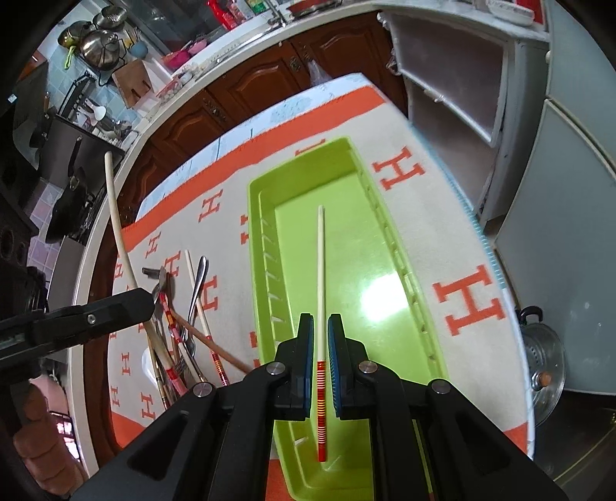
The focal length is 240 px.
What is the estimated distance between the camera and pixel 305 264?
0.228 m

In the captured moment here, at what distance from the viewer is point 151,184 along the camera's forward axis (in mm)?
753

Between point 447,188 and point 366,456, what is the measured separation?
0.244 metres

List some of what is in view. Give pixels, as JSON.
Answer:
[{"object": "wall rack", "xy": [123, 51]}, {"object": "pale counter", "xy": [219, 68]}]

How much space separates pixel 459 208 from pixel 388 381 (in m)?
0.174

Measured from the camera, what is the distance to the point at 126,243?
0.459 metres

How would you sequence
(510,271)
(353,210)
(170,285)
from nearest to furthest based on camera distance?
1. (353,210)
2. (170,285)
3. (510,271)

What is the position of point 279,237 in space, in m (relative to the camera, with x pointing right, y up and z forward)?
(-0.043, 0.030, 0.253)

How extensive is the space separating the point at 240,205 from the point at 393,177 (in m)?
0.203

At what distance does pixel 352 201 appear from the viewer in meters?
0.235

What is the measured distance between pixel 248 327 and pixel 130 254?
443 millimetres

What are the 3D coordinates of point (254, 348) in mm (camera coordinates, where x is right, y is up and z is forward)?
(-63, -82, 217)

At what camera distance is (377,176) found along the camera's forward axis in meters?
0.235

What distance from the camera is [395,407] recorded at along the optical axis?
58 millimetres

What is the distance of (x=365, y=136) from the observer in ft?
0.861

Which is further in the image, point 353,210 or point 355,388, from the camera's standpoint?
point 353,210

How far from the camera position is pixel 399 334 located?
0.559ft

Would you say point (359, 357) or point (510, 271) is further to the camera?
point (510, 271)
